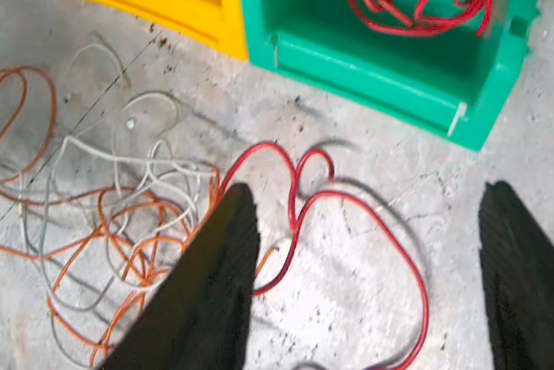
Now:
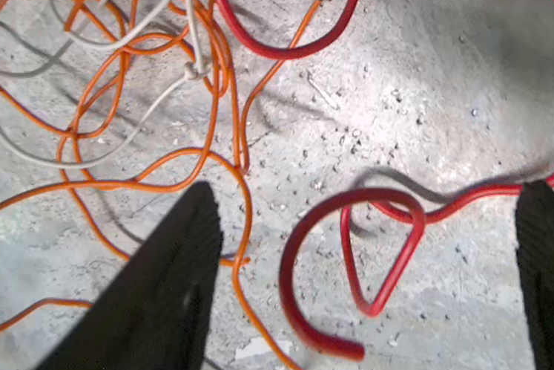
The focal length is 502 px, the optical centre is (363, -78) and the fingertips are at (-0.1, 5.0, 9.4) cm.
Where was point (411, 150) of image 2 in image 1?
[325, 348]
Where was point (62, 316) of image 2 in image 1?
out of view
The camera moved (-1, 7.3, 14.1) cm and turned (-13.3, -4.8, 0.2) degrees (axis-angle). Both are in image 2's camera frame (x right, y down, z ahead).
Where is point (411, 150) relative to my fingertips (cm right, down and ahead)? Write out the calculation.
Match in image 1: (325, 348)
Lens distortion: small
With the camera's turn undone = (325, 348) rotated by (13.3, 4.8, -0.2) degrees = (371, 177)
Shift in x = 371 - 411 = -40 px
Pixels from centre = 371 - 363 = 8 px
Depth = (focal length * move right - pixels from centre * move ahead) / shift = (502 * (-1) - 8 * 14.1) / (-40) = (-502 - 112.8) / (-40) = -614.8 / (-40) = 15.4 cm
Right of the camera ~ 1.4 cm
Down from the camera ~ 6.5 cm
From the fingertips = (right, down, depth) - fingertips = (1.4, 6.5, 15.4) - (-0.1, 5.0, 9.4) = (1.5, 1.5, 6.0) cm
If I closed now, would that point be between the fingertips? no
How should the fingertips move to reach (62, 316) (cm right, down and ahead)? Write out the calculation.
Match in image 1: out of view, so can't triangulate
Depth ~ 19.4 cm
Right of the camera ~ -11.8 cm
Down from the camera ~ 14.3 cm
From the fingertips = (right, down, depth) - fingertips = (-11.8, 14.3, 19.4) - (-0.1, 5.0, 9.4) = (-11.7, 9.3, 10.0) cm
If I closed now, would that point be between the fingertips? no
